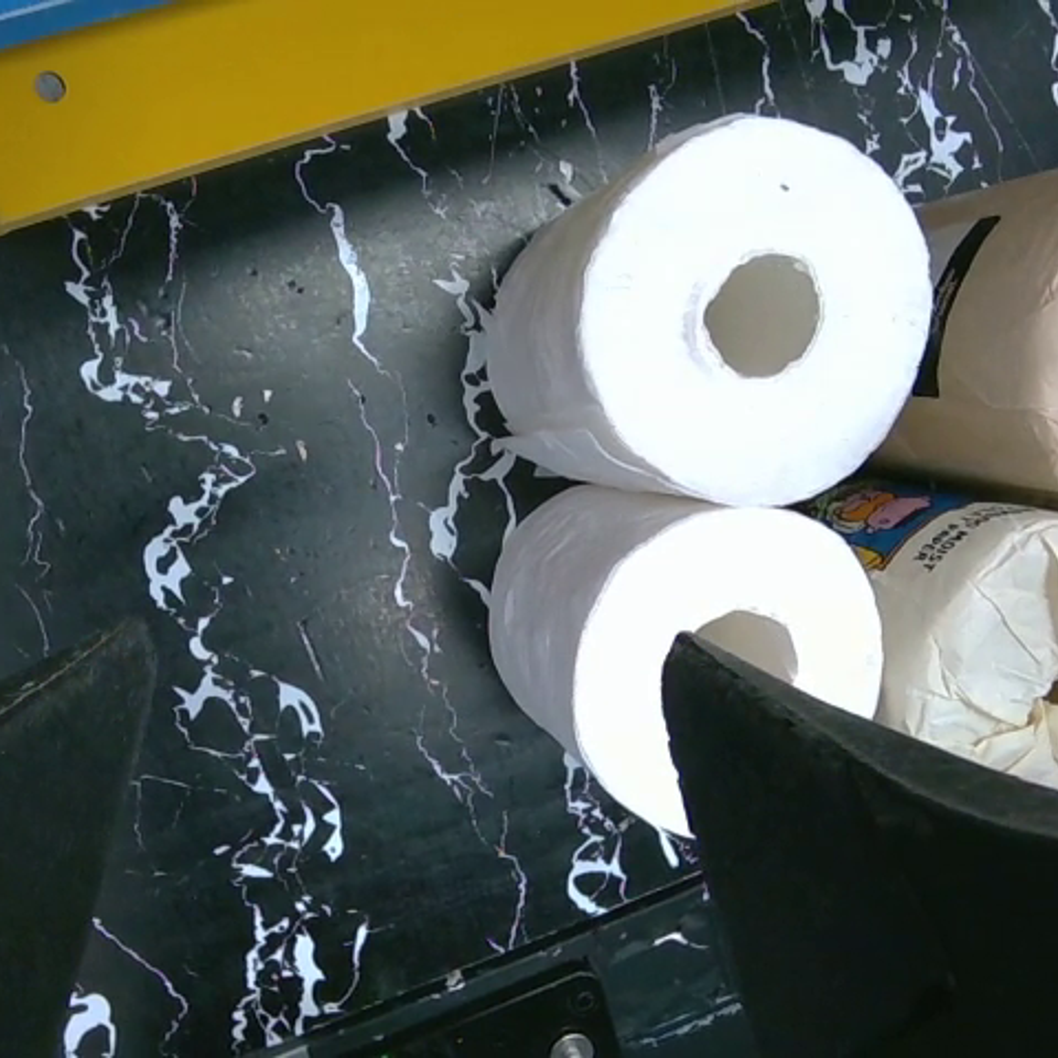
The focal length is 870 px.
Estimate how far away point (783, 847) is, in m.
0.099
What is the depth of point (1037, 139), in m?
0.365
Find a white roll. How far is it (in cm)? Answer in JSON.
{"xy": [704, 336], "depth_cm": 24.2}
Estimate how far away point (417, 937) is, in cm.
36.2
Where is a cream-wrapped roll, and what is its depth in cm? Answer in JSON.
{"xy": [1023, 397], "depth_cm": 25.7}
